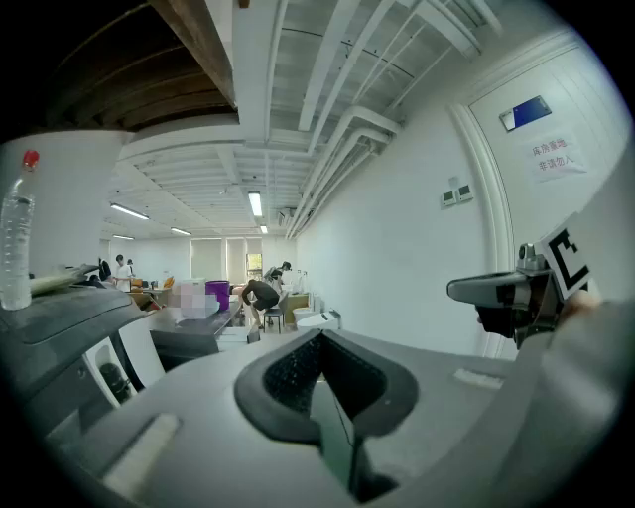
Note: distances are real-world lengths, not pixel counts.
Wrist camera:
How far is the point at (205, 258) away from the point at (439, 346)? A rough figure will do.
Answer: 17 feet
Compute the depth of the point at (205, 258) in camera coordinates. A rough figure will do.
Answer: 13 feet
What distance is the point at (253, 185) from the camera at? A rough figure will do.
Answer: 7 feet
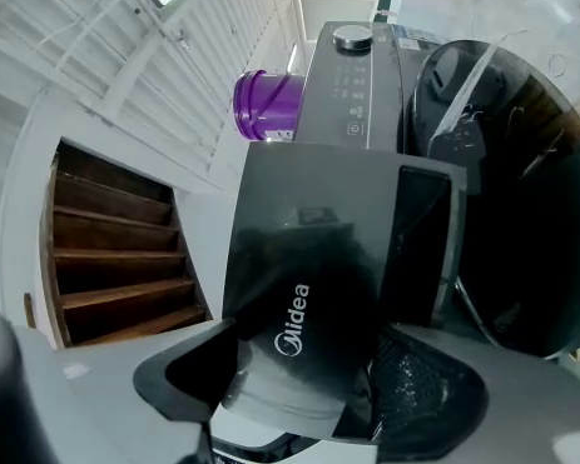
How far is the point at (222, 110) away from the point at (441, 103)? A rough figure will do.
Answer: 10 feet
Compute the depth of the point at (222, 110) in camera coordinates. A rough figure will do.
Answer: 8 feet
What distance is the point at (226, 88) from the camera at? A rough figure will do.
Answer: 8 feet
